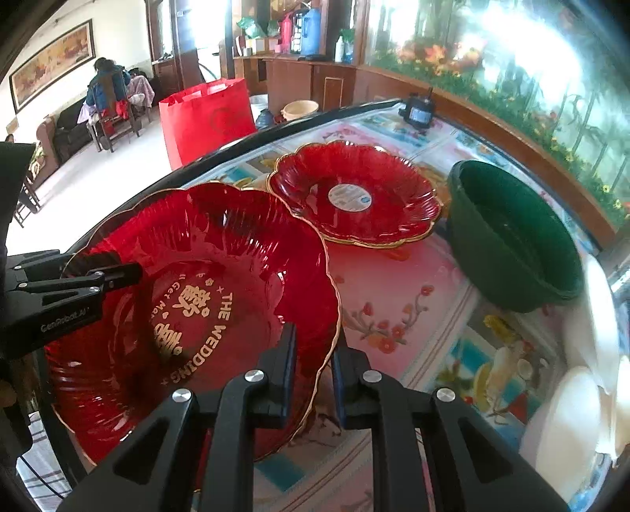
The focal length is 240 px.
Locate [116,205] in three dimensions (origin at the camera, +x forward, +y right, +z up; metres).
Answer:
(1.317, -1.443, 0.454)

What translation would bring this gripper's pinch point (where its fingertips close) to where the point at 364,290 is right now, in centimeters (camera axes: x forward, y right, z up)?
(5.0, 3.8, 1.9)

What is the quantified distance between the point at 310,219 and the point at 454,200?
125 mm

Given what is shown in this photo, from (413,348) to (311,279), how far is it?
3.50 inches

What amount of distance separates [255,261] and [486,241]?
6.57 inches

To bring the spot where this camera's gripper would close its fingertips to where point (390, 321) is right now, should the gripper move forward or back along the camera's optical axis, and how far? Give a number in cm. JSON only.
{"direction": "forward", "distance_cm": 3.6}

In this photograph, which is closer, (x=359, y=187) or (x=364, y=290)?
(x=364, y=290)

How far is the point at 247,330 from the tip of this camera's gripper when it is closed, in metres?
0.047

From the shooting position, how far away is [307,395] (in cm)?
9.8

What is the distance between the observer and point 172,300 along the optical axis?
0.156 m

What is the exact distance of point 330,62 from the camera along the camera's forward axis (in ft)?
3.228

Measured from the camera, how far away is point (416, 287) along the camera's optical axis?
0.181 meters

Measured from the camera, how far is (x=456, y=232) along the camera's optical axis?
0.598 feet

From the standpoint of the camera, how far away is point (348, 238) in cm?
17.3

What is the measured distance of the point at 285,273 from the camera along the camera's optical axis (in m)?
0.154

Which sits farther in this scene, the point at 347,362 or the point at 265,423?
the point at 347,362

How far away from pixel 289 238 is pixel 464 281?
0.512 feet

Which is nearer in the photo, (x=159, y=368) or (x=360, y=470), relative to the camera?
(x=360, y=470)

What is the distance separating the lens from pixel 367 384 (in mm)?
71

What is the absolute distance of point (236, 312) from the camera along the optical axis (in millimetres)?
154

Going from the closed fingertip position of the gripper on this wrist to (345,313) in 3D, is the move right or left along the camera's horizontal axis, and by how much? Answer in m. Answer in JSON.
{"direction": "right", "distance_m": 0.022}

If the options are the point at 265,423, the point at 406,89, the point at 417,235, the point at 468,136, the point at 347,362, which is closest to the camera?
the point at 265,423

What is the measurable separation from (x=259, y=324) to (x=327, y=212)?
4.81 inches

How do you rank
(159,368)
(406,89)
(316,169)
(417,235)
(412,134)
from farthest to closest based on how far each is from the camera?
(406,89) → (412,134) → (316,169) → (417,235) → (159,368)

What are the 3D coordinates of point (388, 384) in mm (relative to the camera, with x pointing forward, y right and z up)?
(70, 25, -38)

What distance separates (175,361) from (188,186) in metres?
0.198

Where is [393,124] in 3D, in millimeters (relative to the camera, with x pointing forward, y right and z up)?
(374, 149, 262)
